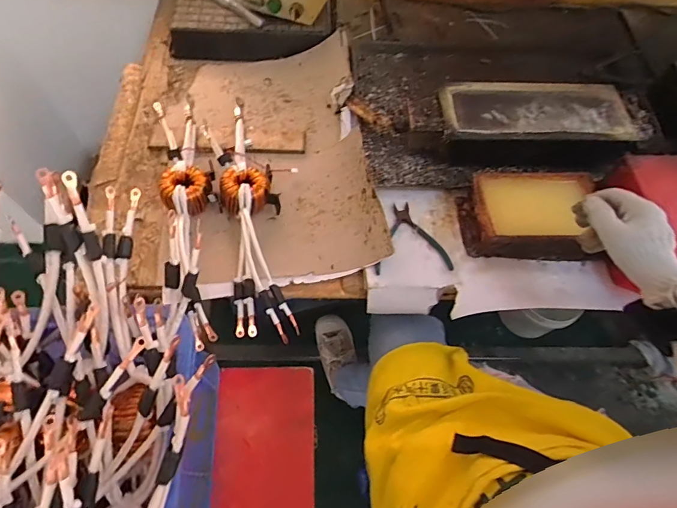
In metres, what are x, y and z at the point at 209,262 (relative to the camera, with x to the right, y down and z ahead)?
(-0.229, 0.014, 0.739)

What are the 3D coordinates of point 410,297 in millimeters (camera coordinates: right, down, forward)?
(119, 72, 694)

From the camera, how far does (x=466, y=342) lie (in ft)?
5.144

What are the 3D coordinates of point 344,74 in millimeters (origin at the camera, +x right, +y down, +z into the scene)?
(12, -385, 895)

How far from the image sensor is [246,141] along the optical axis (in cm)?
81.8

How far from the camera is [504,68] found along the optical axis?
1035 mm

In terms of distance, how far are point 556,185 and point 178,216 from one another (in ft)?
2.143

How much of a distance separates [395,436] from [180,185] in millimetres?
523

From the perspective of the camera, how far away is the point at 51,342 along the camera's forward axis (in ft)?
1.719

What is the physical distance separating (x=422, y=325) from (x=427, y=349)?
0.060 m

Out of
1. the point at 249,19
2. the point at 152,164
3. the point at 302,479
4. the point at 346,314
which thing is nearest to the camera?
the point at 302,479

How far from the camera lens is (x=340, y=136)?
83.4cm

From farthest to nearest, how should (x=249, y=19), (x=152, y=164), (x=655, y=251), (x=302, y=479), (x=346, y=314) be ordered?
(x=346, y=314)
(x=249, y=19)
(x=152, y=164)
(x=302, y=479)
(x=655, y=251)

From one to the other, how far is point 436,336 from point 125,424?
0.519 meters

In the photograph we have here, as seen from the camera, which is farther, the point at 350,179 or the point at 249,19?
the point at 249,19

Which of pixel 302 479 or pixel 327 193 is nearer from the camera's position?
pixel 302 479

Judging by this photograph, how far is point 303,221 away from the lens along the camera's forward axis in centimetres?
76.7

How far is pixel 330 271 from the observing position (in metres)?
0.713

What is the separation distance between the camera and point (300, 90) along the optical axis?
0.907 m

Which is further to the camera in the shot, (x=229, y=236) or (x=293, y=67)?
(x=293, y=67)

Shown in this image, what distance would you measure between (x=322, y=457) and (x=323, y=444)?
0.036 metres

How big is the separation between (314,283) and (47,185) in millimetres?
404

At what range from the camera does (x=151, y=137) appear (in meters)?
0.824
